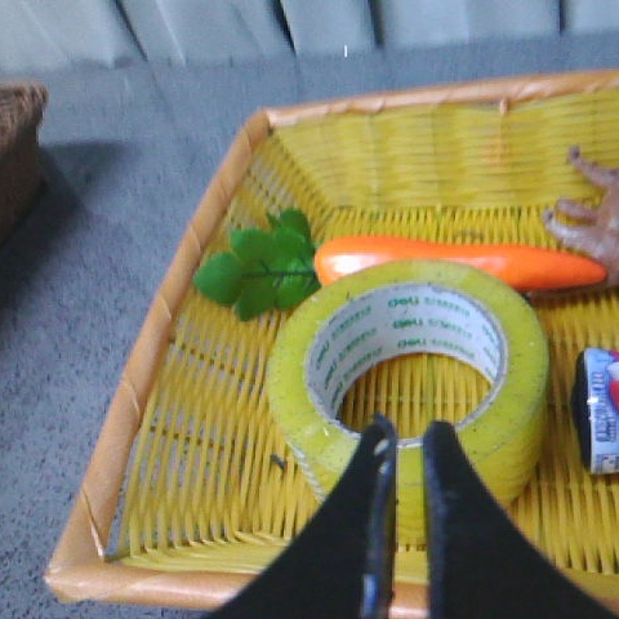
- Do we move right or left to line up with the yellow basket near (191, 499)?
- left
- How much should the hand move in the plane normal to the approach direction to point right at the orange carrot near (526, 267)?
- 6.2 centimeters to the right and 2.3 centimeters down
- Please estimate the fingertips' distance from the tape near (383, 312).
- 17.1 centimeters
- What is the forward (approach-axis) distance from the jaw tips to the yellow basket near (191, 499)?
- 10.8 centimeters
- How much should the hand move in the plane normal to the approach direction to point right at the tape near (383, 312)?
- 0.6 centimeters to the left and 3.7 centimeters down
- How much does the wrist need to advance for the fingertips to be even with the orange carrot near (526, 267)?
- 18.9 centimeters
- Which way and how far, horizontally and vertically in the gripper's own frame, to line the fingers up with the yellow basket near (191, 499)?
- 8.1 centimeters to the left and 9.2 centimeters down
